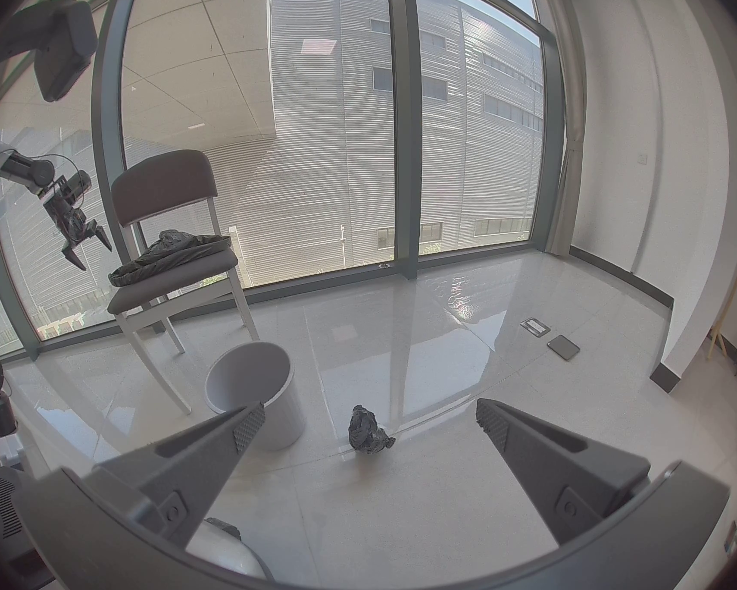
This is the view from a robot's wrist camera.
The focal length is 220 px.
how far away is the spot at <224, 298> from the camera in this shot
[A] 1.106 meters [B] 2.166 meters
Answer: A
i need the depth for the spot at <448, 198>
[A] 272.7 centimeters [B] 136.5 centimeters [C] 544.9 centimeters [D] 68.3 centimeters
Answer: B
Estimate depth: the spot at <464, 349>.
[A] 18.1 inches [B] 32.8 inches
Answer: B
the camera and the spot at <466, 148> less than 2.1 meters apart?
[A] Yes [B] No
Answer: A
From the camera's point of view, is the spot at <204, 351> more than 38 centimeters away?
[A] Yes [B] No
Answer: A
